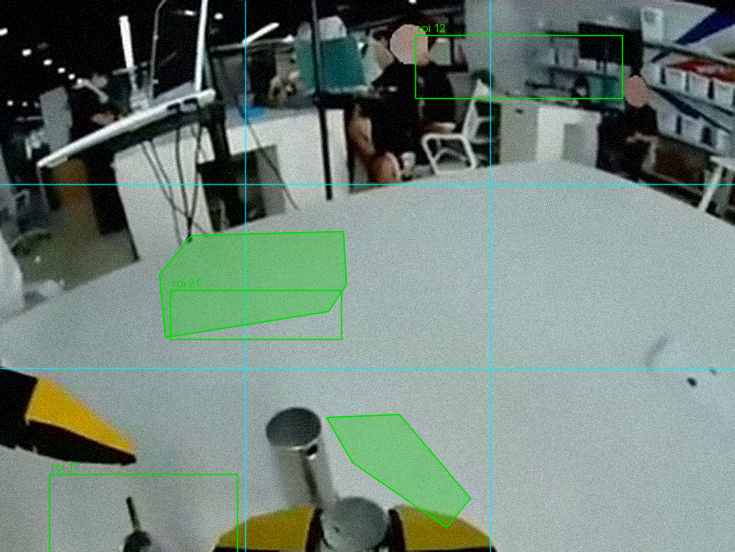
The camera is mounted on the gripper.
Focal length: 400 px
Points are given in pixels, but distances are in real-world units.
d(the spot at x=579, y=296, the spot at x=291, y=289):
0.257m
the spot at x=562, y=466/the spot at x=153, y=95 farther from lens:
the spot at x=153, y=95
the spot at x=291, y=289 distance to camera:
0.348m
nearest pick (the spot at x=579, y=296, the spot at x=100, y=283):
the spot at x=579, y=296
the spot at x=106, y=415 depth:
0.214m
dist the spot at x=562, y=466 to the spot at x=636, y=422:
0.067m
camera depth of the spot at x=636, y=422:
0.194m
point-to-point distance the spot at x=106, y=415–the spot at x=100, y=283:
0.240m
